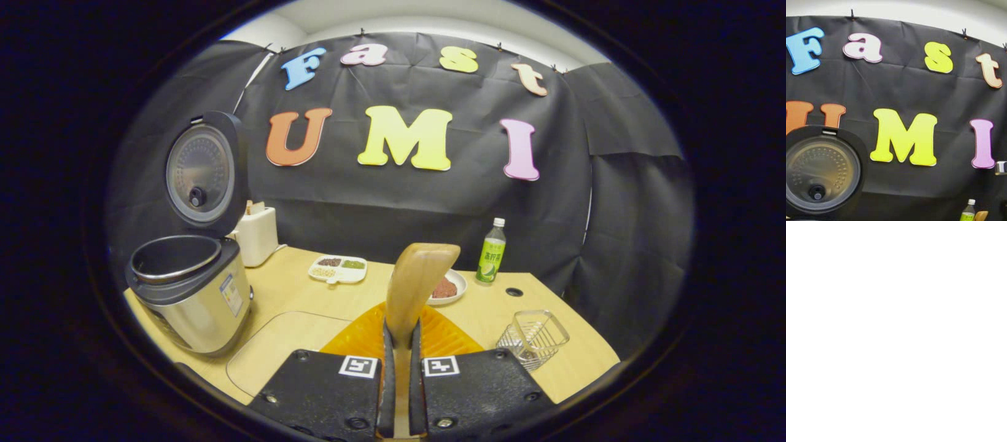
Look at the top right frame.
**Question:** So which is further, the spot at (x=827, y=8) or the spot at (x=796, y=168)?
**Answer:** The spot at (x=827, y=8)

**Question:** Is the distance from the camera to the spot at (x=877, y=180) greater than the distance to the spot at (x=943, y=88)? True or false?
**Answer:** False

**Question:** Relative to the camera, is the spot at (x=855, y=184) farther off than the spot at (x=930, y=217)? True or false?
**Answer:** False

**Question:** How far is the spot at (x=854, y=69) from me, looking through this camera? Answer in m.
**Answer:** 1.120 m

